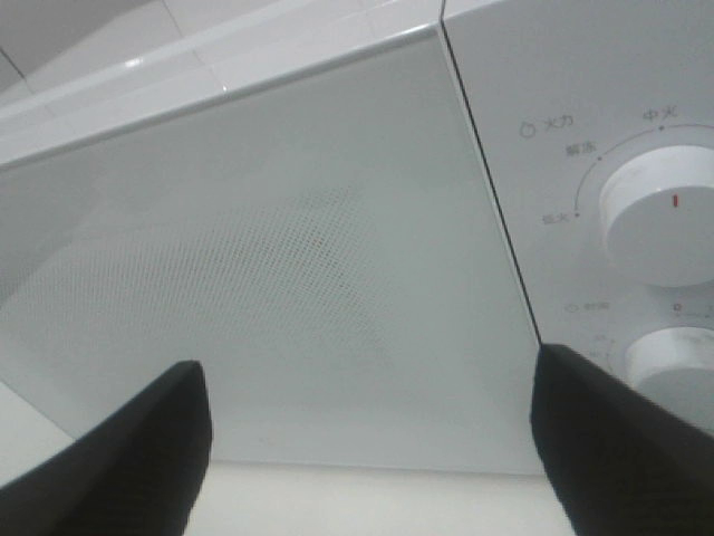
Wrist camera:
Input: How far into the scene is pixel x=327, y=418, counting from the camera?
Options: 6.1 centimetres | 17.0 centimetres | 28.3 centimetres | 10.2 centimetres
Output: 28.3 centimetres
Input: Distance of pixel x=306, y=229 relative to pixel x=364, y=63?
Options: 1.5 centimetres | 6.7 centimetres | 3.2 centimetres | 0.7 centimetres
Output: 6.7 centimetres
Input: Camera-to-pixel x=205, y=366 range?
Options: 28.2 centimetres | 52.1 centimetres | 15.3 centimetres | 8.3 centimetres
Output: 28.2 centimetres
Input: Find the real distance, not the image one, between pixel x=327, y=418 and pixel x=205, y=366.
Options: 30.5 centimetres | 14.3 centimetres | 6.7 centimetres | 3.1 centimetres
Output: 6.7 centimetres
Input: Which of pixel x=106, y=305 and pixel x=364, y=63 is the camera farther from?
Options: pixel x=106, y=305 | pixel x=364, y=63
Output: pixel x=106, y=305
